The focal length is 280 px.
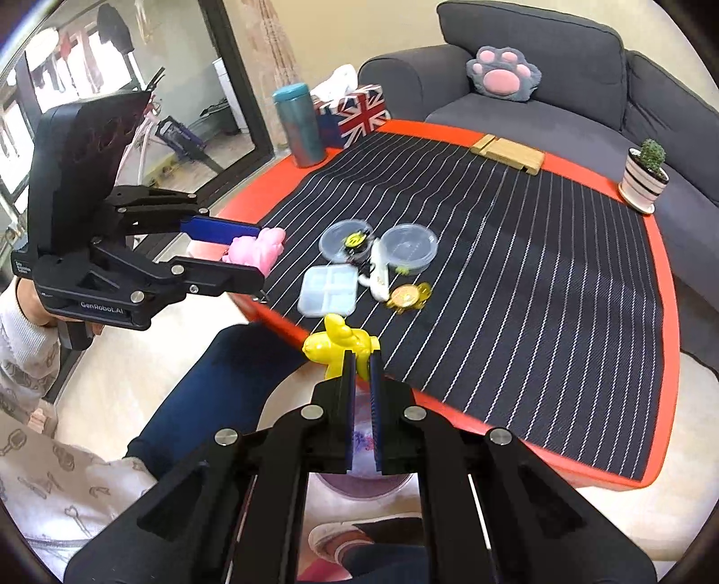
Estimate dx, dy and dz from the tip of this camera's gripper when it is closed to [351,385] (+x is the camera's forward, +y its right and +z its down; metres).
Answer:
(-0.030, -0.004, -0.001)

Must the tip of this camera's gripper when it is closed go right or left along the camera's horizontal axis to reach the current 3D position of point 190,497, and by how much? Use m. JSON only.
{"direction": "left", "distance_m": 0.045}

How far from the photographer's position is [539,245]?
11.03 inches

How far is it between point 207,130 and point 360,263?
9.755ft

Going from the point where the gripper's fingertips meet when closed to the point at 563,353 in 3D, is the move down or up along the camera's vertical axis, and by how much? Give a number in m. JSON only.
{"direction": "down", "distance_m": 0.023}

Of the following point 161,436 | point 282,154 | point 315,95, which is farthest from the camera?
point 282,154

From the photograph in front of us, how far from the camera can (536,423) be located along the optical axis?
0.579ft

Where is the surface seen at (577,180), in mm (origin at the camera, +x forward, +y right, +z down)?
(348, 388, -197)

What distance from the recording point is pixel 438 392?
213 millimetres

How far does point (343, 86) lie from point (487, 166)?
1.126 feet

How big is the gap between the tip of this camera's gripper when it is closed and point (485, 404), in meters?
0.14

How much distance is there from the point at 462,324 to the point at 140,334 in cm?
136.8

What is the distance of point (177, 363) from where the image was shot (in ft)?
2.88

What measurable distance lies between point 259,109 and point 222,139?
1224 millimetres

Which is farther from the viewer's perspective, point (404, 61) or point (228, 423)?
point (404, 61)

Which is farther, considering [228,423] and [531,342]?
[228,423]

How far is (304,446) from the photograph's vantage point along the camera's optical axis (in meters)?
0.07

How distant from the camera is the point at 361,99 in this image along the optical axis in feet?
1.52

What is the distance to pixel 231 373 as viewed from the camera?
34.5 centimetres

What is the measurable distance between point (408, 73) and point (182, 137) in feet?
4.82

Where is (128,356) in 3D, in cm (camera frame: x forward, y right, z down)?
(93.1, -107.6, 30.2)

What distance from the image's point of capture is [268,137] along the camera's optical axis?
4.845ft

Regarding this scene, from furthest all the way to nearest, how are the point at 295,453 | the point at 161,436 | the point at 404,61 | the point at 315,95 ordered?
1. the point at 404,61
2. the point at 315,95
3. the point at 161,436
4. the point at 295,453

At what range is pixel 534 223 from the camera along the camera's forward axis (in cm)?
30.4

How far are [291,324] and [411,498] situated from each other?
1.811 feet

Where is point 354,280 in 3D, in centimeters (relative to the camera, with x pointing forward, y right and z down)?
(28.2, -0.4, -1.1)

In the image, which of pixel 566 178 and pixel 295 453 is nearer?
pixel 295 453
